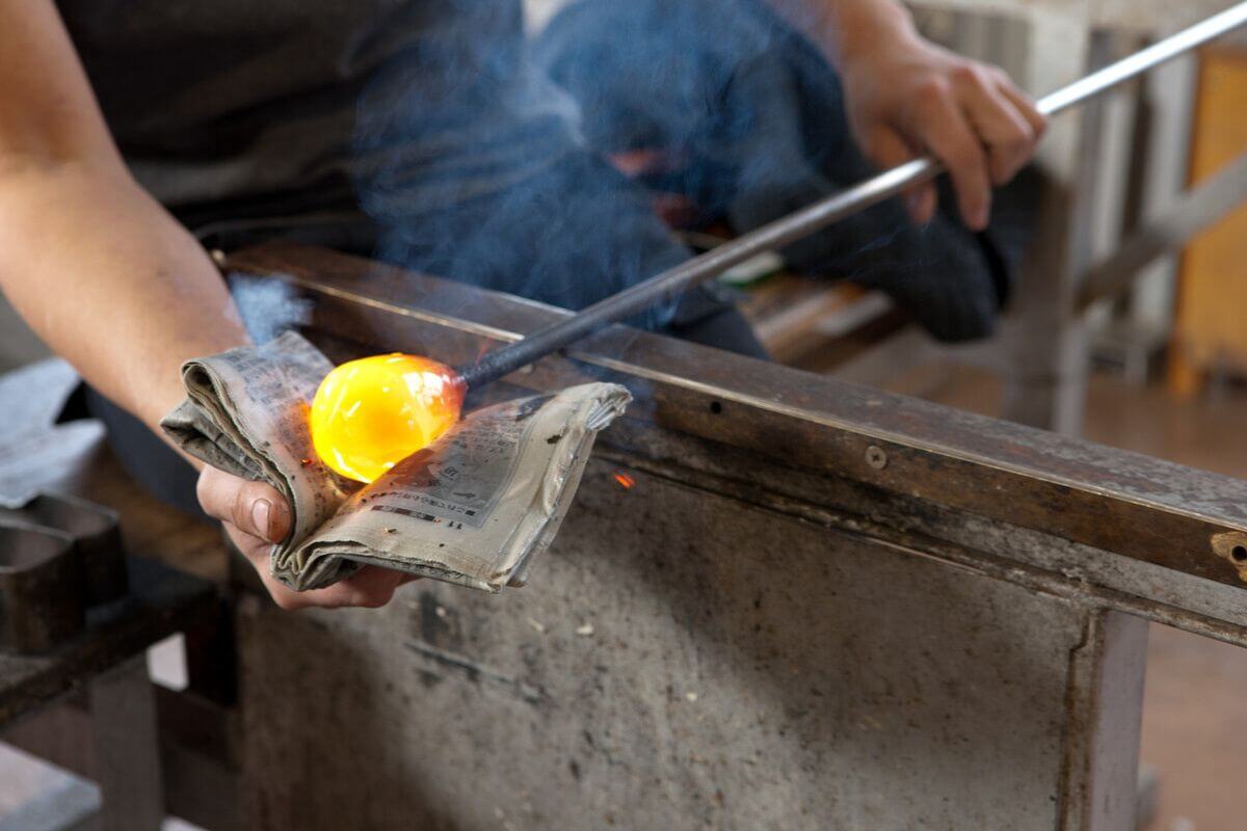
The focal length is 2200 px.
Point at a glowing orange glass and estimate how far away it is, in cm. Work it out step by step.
Pixel: (381, 412)
Opposite edges: (312, 444), (456, 378)
Size in the image = sqrt((456 - 312)^2 + (444 - 378)^2) = 158 px
Physical size: about 7.8 cm
Distance from the camera = focal length * physical size / size in the image = 2200 * 7.8 / 158 = 108.6 cm
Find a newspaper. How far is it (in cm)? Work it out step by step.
Pixel: (419, 496)
Opposite edges: (161, 425), (568, 504)
Size in the image = sqrt((568 - 161)^2 + (504 - 425)^2) = 415 px
Physical size: about 20.0 cm
Distance from the camera = focal length * physical size / size in the image = 2200 * 20.0 / 415 = 106.0 cm
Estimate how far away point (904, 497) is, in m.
1.097
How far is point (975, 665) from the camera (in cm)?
109.8
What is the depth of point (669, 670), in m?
1.209
